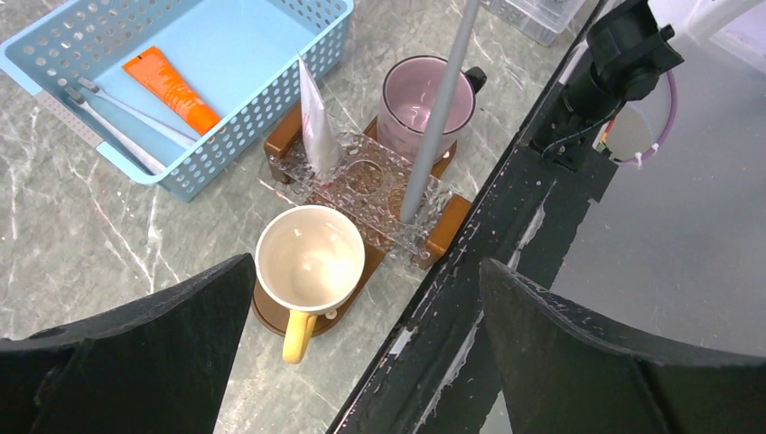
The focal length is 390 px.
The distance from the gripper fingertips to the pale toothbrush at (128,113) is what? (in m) 0.430 metres
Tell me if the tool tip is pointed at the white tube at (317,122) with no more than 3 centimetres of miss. No
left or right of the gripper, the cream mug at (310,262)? Left
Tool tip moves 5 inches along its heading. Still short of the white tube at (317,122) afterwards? Yes
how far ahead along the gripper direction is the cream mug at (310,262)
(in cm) 12.9 centimetres
